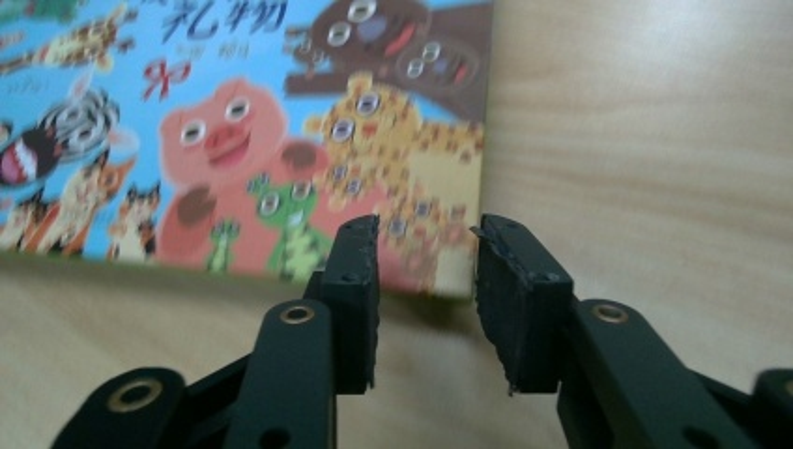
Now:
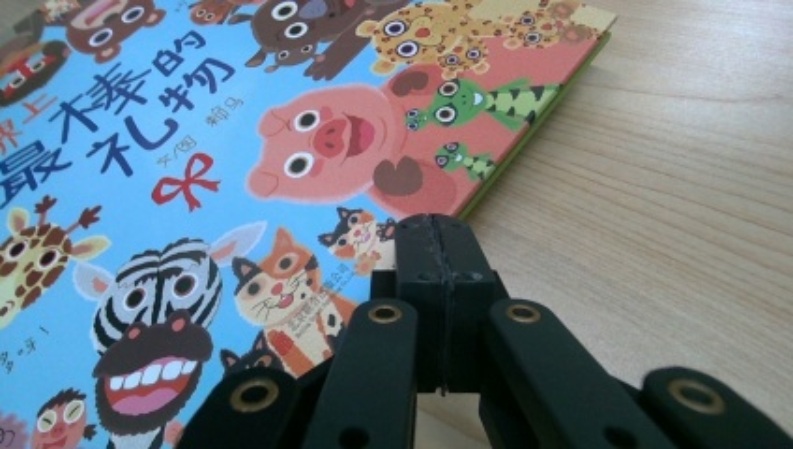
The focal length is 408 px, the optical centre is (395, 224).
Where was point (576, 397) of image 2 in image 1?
on the gripper
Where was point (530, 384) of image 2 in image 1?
on the gripper
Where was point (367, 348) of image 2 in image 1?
on the gripper
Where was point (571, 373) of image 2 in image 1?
on the gripper
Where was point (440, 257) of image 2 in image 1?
on the gripper
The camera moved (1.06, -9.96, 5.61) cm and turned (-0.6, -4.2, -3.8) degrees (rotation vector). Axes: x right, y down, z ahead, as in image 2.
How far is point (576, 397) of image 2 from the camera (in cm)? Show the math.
In image 1: it moves with the camera, so can't triangulate
Depth ≈ 5.2 cm
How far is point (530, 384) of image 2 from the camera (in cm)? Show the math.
In image 1: it moves with the camera, so can't triangulate
Depth ≈ 5.5 cm
